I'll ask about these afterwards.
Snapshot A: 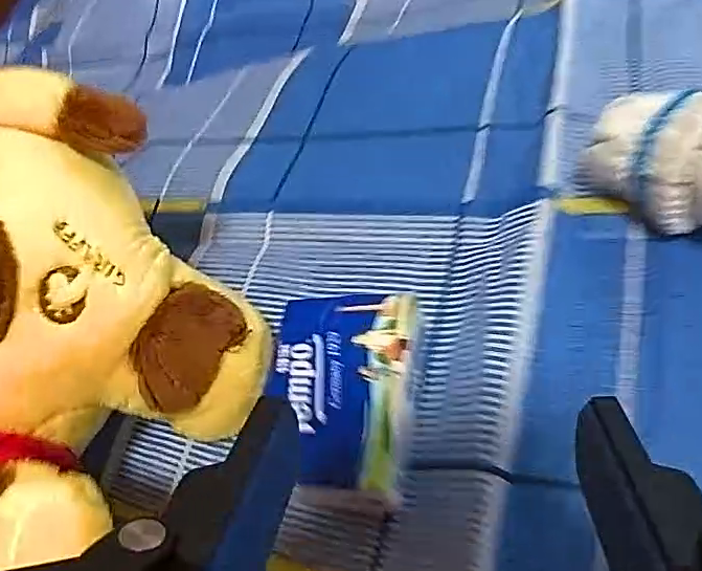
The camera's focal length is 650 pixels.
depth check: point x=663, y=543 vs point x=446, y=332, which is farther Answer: Point x=446, y=332 is the more distant one.
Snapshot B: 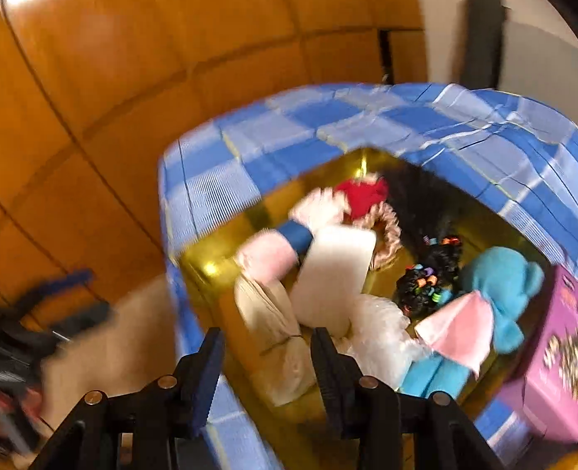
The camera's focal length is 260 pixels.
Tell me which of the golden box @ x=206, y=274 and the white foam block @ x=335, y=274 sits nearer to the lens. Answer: The white foam block sits closer.
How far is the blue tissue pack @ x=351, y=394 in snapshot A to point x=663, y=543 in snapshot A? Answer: About 5.5 inches, straight-line.
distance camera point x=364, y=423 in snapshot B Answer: Maybe 2.3 inches.
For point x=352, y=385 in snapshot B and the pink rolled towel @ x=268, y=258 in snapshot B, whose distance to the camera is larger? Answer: The pink rolled towel @ x=268, y=258 in snapshot B sits farther back.
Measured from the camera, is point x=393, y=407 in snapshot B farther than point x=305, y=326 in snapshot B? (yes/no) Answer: No.
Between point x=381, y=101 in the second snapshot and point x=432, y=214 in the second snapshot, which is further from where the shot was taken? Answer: Point x=381, y=101 in the second snapshot is the farther one.
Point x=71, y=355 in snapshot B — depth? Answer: Somewhere near 33.5 inches.
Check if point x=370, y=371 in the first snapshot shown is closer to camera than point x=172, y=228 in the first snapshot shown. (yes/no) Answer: Yes.
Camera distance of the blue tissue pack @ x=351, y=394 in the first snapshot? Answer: Around 8.2 inches.
